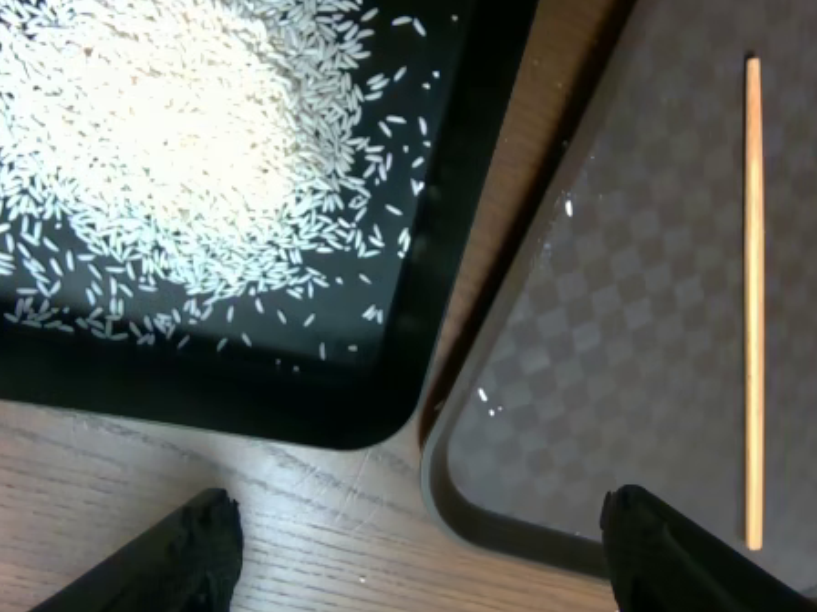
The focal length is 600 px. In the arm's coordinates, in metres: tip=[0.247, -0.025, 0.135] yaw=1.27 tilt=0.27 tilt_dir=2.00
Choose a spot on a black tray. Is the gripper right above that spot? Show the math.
Black tray: at (332, 407)
Going straight down, the gripper lands at: (338, 298)
Error right in the picture ~ -0.004 m
Error up in the picture ~ -0.041 m
Picture right, in the arm's axes = (cos(yaw), sin(yaw)) = (cos(1.27), sin(1.27)) = (0.296, 0.955)
Picture up, in the arm's axes = (-sin(yaw), cos(yaw)) = (-0.955, 0.296)
Move = error right * picture right + error up * picture up = -0.004 * (0.296, 0.955) + (-0.041) * (-0.955, 0.296) = (0.038, -0.016) m
New position = tip + move = (0.247, -0.025) + (0.038, -0.016) = (0.285, -0.041) m
Distance to move = sqrt(0.038**2 + (-0.016)**2) = 0.041 m
Lined up (within 0.02 m)? 0.041 >= 0.02, so no
